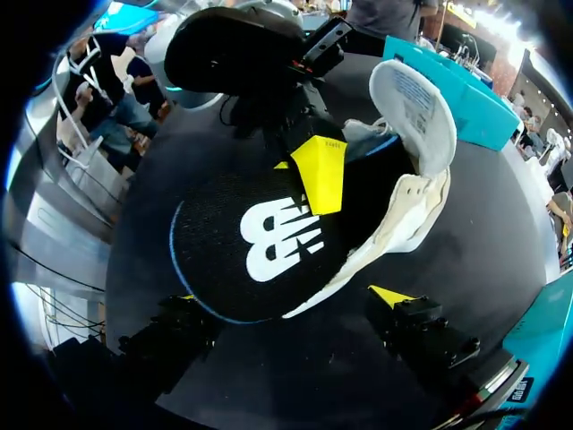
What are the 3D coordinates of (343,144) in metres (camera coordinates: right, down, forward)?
(0.023, -0.039, 0.091)

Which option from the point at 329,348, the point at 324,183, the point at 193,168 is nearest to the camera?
the point at 324,183

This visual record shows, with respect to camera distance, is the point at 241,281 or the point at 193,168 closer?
the point at 241,281

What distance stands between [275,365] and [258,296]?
141 millimetres

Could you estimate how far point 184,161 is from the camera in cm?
26.9

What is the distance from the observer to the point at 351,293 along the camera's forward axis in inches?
6.93

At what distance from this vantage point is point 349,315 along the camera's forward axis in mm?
166

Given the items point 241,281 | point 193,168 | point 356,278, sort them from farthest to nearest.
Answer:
point 193,168
point 356,278
point 241,281

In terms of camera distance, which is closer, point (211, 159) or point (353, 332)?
point (353, 332)

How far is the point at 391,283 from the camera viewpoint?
0.18 metres

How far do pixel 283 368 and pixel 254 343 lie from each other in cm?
3.9

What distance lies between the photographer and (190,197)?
0.06m

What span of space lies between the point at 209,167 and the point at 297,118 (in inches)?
8.63

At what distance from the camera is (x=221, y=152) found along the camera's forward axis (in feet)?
0.89

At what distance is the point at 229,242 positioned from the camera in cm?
6.2

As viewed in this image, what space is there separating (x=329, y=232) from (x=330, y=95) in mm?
371

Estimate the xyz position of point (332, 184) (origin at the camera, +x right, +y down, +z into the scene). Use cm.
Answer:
(1.6, -1.7, 9.0)

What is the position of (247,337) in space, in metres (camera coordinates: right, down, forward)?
(-0.053, 0.118, 0.159)

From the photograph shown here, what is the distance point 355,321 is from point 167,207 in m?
0.29

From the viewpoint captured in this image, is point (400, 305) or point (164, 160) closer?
point (400, 305)

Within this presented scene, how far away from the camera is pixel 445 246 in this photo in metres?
0.19

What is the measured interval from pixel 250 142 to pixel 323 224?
23.7 cm

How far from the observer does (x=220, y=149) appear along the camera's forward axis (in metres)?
0.27
